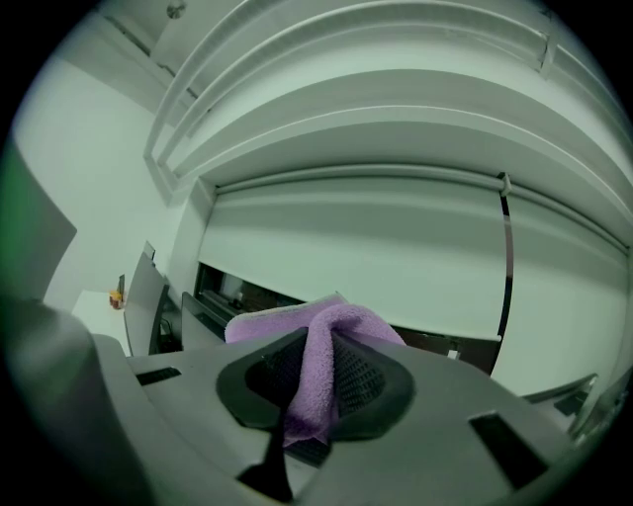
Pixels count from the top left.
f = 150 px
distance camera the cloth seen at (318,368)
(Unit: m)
About 0.090 meters

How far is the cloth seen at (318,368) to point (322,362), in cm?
About 0.5 centimeters

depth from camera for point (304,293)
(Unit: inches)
About 23.7 inches

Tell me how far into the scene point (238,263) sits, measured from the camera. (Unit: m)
About 0.796 meters

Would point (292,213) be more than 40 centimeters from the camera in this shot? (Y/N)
Y

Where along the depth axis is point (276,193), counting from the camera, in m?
About 0.797 meters

